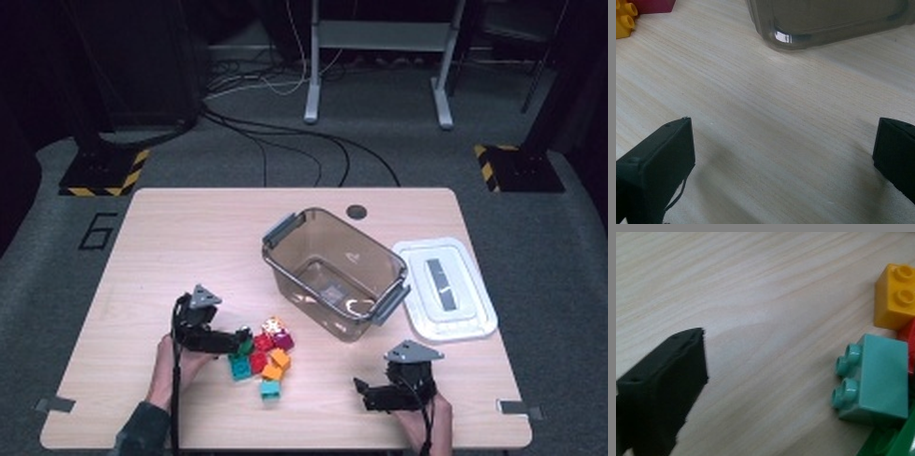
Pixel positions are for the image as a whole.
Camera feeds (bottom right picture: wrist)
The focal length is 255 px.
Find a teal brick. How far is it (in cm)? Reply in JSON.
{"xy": [874, 378], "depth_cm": 10.2}
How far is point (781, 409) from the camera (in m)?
0.122
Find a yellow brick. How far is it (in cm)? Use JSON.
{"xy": [909, 295], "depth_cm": 13.1}
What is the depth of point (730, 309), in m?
0.144
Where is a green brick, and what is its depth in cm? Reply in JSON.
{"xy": [914, 438], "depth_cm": 9.2}
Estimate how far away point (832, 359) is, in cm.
13.5
